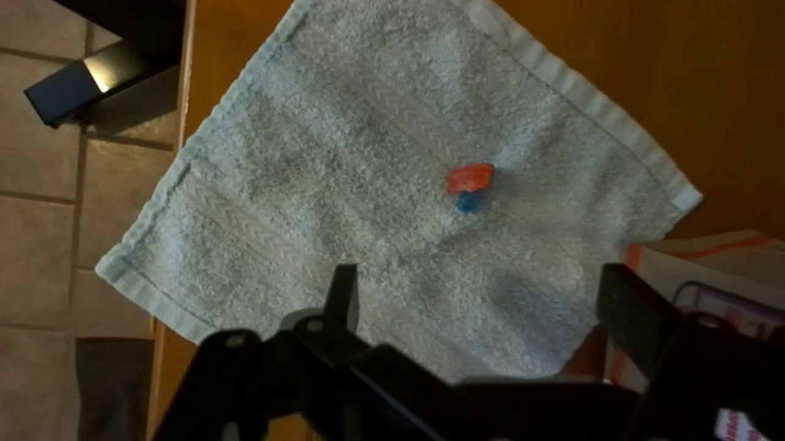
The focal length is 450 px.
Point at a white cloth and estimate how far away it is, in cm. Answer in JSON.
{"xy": [306, 152], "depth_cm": 22.1}
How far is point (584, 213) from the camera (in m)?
0.252
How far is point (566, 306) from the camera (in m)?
0.259
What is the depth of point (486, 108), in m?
0.234
